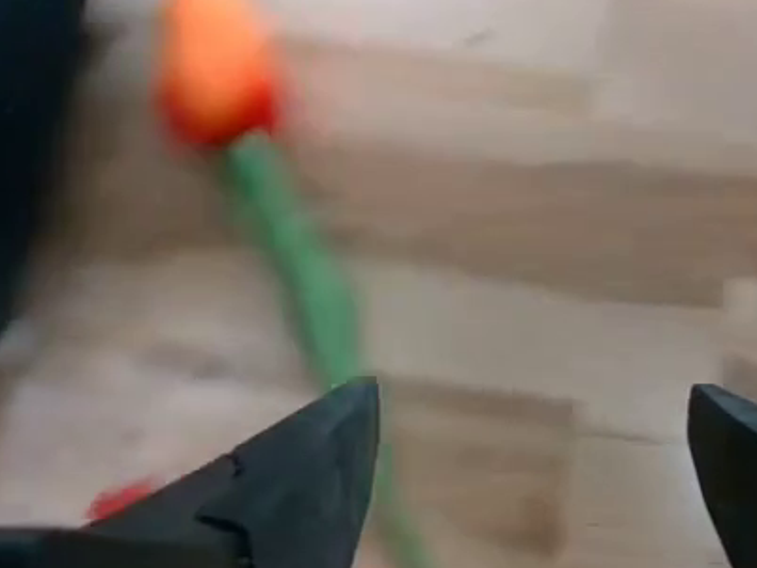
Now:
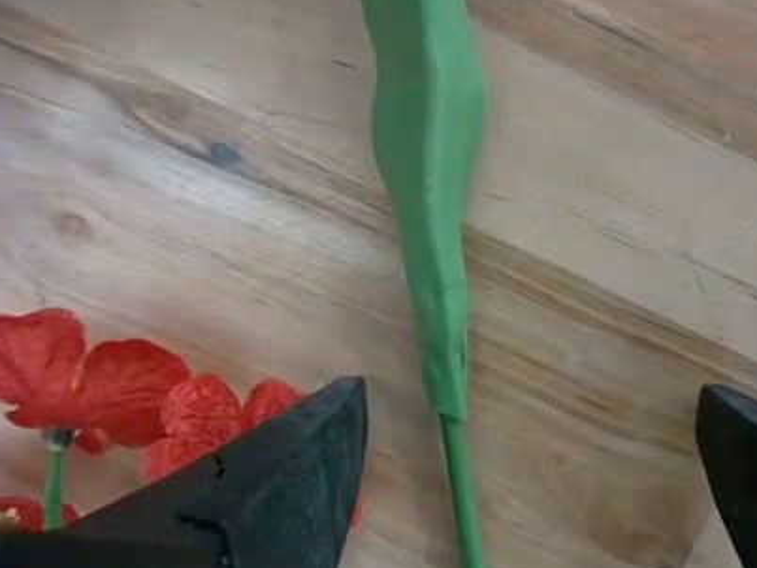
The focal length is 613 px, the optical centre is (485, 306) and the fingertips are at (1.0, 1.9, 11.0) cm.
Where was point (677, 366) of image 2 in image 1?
[511, 419]
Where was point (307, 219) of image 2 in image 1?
[261, 395]
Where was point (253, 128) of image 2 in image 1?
[222, 350]
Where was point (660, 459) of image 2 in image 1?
[520, 480]
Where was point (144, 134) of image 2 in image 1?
[160, 372]
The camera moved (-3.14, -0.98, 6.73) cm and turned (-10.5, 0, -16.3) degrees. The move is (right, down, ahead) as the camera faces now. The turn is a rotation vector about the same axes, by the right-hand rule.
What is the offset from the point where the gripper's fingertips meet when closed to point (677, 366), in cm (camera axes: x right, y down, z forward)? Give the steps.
Same point in image 1: (511, 419)
Lens distortion: small
With the camera's turn undone = (511, 419) rotated by (10.5, 0, 16.3) degrees = (494, 310)
Shift in x = 494 - 677 = -183 px
Pixels from centre = 494 - 485 = 9 px
Depth = (focal length · move right - pixels from centre · move ahead) / shift = (613 · (-3.14) - 9 · 6.73) / (-183) = (-1924.82 - 60.57) / (-183) = -1985.39 / (-183) = 10.8 cm
Right of the camera = (x - centre x) · depth / focal length = (677 - 485) · 10.8 / 613 = 3.4 cm
Down from the camera = (y - centre y) · depth / focal length = (366 - 306) · 10.8 / 613 = 1.1 cm
Offset = (right, down, depth) - fingertips = (3.4, 1.1, 10.8) - (1.0, 1.9, 11.0) = (2.4, -0.8, -0.2) cm
Between the fingers? maybe
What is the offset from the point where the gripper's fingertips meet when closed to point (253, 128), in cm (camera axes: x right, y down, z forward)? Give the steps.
Same point in image 1: (222, 350)
Lens distortion: small
With the camera's turn undone = (222, 350) rotated by (10.5, 0, 16.3) degrees = (232, 162)
Shift in y = 162 - 128 = 34 px
Pixels from centre = 162 - 306 = -144 px
Depth = (focal length · move down - pixels from centre · move ahead) / shift = (613 · (-0.98) - (-144) · 6.73) / 34 = (-600.74 - (-969.12)) / 34 = 368.38 / 34 = 10.8 cm
Right of the camera = (x - centre x) · depth / focal length = (253 - 485) · 10.8 / 613 = -4.1 cm
Down from the camera = (y - centre y) · depth / focal length = (128 - 306) · 10.8 / 613 = -3.1 cm
Offset = (right, down, depth) - fingertips = (-4.1, -3.1, 10.8) - (1.0, 1.9, 11.0) = (-5.1, -5.0, -0.2) cm
Between the fingers? no
